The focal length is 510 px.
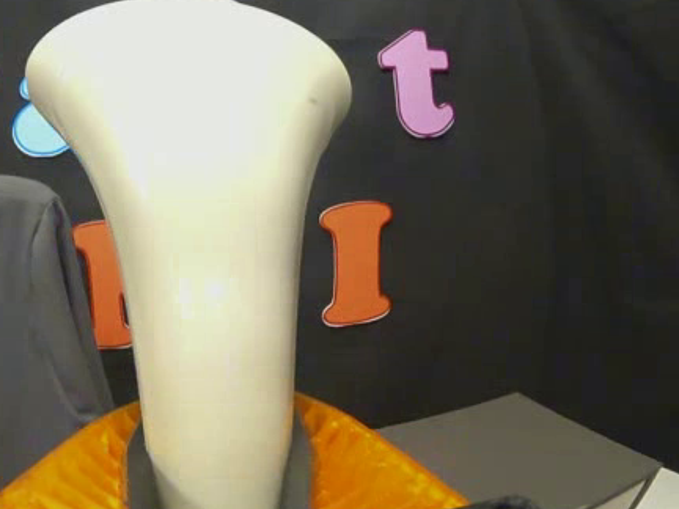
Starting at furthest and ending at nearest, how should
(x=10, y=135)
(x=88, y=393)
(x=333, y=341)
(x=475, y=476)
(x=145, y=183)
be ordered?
1. (x=333, y=341)
2. (x=10, y=135)
3. (x=475, y=476)
4. (x=88, y=393)
5. (x=145, y=183)

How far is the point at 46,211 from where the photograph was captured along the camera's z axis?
0.394 meters

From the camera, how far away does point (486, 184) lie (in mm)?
1310

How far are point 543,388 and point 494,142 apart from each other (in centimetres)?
87.5

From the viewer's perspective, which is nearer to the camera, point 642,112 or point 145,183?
point 145,183

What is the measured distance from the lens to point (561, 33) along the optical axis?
121.6cm

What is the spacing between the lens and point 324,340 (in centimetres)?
122.7

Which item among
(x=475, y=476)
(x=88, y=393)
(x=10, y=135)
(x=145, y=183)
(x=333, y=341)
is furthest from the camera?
(x=333, y=341)

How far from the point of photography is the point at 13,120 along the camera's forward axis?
0.898 metres

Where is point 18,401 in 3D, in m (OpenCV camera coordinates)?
(-0.283, 0.173, 0.386)

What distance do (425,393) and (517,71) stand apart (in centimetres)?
105.0

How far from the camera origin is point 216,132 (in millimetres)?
113

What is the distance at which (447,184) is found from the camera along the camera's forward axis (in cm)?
127.2

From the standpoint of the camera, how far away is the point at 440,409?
136.4cm

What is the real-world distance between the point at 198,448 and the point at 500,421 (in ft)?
2.482

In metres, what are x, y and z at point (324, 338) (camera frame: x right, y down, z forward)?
(-0.029, 0.236, 1.226)

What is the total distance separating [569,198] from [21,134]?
55.84 inches

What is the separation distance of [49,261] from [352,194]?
870mm

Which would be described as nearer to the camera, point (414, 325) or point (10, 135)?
point (10, 135)

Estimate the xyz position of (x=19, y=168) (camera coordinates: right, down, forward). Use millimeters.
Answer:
(-681, -195, 917)

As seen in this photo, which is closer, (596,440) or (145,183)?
(145,183)

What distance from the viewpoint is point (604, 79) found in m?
1.143

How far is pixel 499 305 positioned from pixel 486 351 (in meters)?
0.150
